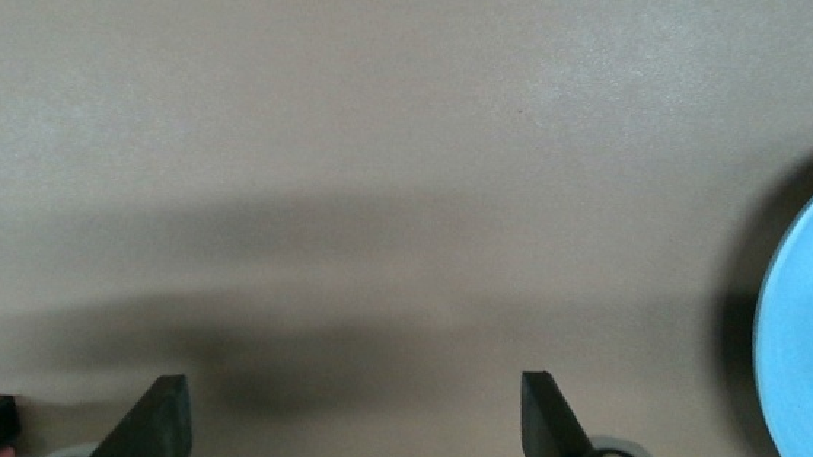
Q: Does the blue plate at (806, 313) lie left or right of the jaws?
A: Right.
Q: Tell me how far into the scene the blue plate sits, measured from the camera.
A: 9.4 inches.
